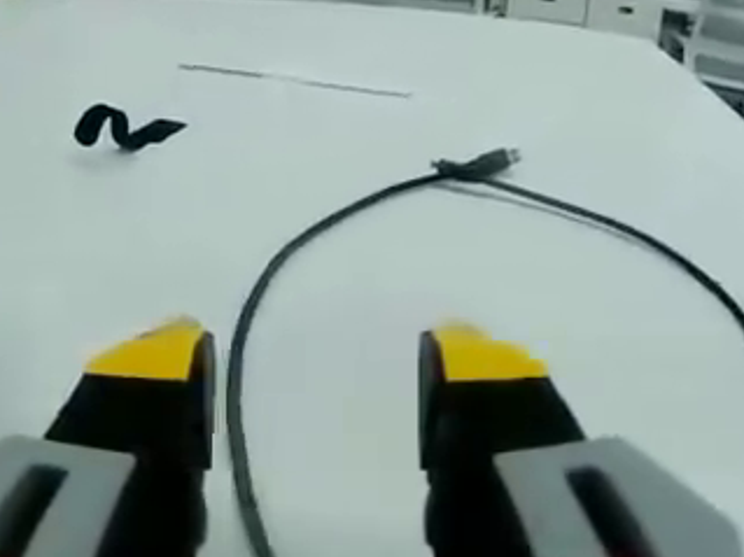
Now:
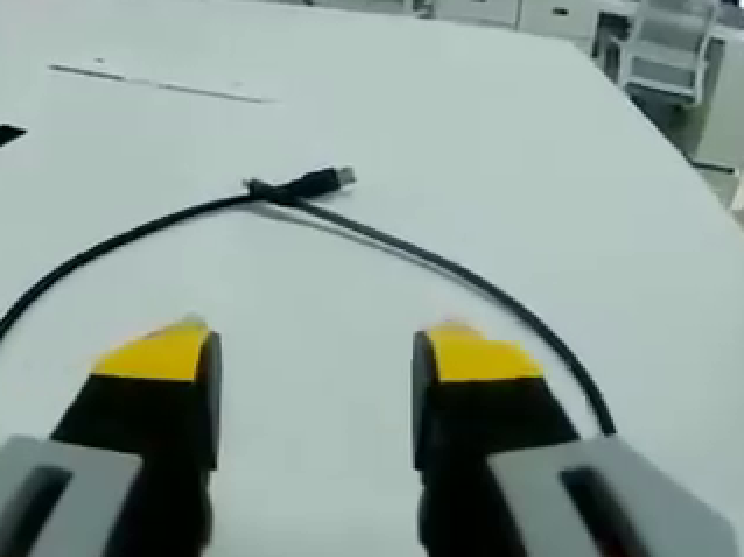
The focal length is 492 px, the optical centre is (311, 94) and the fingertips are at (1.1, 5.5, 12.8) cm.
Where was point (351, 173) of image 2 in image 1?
[516, 153]
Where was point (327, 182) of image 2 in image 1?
[499, 162]
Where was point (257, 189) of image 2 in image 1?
[444, 168]
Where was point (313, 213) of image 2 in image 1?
[498, 187]
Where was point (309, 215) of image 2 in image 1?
[493, 189]
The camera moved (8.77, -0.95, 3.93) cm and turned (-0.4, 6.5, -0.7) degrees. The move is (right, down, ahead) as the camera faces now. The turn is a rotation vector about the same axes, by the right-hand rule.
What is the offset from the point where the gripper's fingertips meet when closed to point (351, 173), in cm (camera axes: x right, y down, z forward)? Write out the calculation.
In image 1: (516, 153)
Lens distortion: too large to triangulate
Depth: about 33.4 cm
Right of the camera = (x - centre x) * depth / focal length = (351 - 311) * 33.4 / 492 = 2.7 cm
Down from the camera = (y - centre y) * depth / focal length = (173 - 94) * 33.4 / 492 = 5.4 cm
Offset = (right, down, depth) - fingertips = (2.7, 5.4, 33.4) - (1.1, 5.5, 12.8) = (1.6, -0.1, 20.6) cm
If I closed now, would that point be between the fingertips? no
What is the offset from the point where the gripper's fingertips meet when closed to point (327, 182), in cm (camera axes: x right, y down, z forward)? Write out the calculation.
In image 1: (499, 162)
Lens distortion: too large to triangulate
Depth: about 32.2 cm
Right of the camera = (x - centre x) * depth / focal length = (327 - 311) * 32.2 / 492 = 1.0 cm
Down from the camera = (y - centre y) * depth / focal length = (182 - 94) * 32.2 / 492 = 5.8 cm
Offset = (right, down, depth) - fingertips = (1.0, 5.8, 32.2) - (1.1, 5.5, 12.8) = (-0.1, 0.3, 19.4) cm
If I closed now, would that point be between the fingertips? no
